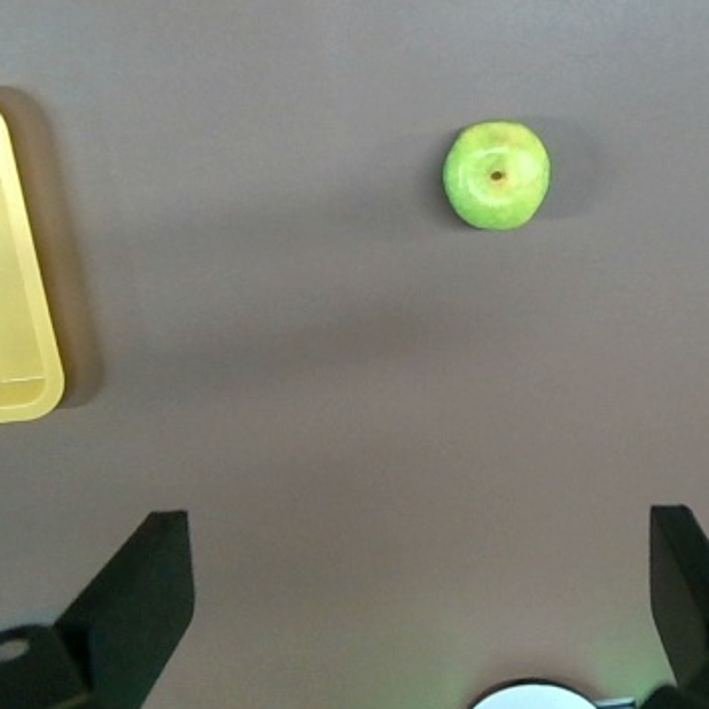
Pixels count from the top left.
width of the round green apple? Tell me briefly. Just about 7 centimeters.
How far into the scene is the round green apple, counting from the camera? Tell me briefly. 54 centimeters, roughly.
